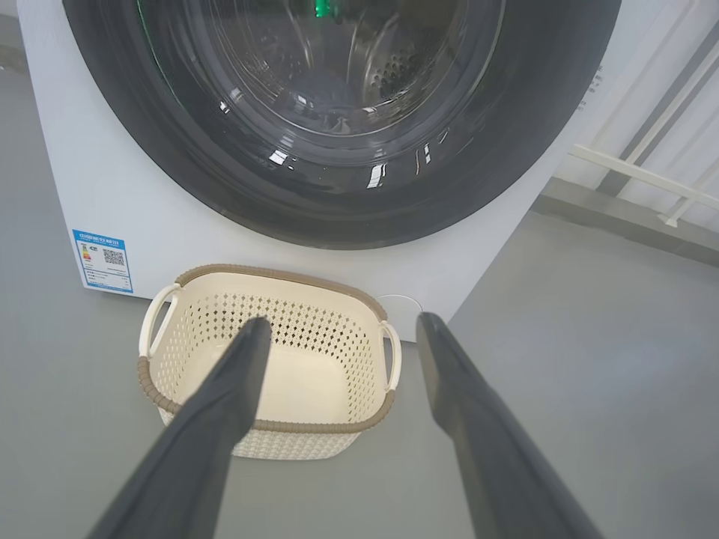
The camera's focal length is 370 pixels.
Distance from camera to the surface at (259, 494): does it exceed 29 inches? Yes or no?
No
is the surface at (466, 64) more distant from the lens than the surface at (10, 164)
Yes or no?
No
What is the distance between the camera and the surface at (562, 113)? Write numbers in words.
Fourteen inches
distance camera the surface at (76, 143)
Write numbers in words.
Fifteen inches
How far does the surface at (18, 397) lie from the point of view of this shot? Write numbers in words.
Sixteen inches
